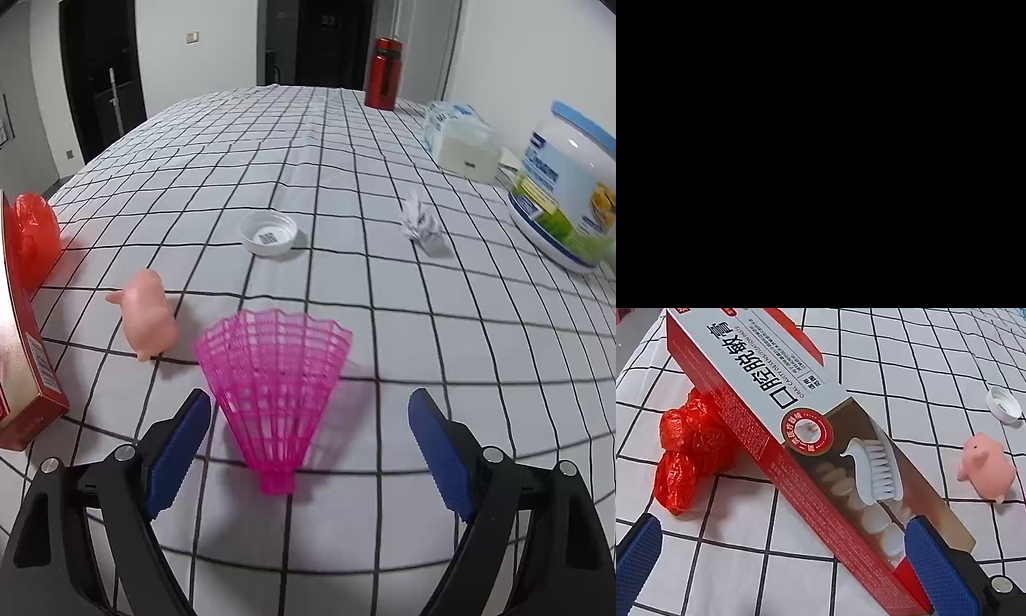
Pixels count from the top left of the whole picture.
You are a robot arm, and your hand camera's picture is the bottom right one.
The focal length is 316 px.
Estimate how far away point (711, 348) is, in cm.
15.2
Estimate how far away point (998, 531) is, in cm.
17.4
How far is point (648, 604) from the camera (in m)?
0.141
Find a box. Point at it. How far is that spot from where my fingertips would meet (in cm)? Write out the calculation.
Where the fingertips would meet: pixel (785, 512), depth ≈ 13.1 cm
Box: pixel (810, 446), depth ≈ 14.1 cm
Ahead = object depth − fingertip depth = 14.1 − 13.1 = 1.0 cm
Right of the fingertips ≈ 1.1 cm
Down from the fingertips ≈ -2.8 cm
Total distance = √(ahead² + right² + down²) = √(1.0² + 1.1² + (-2.8)²) = 3.2 cm
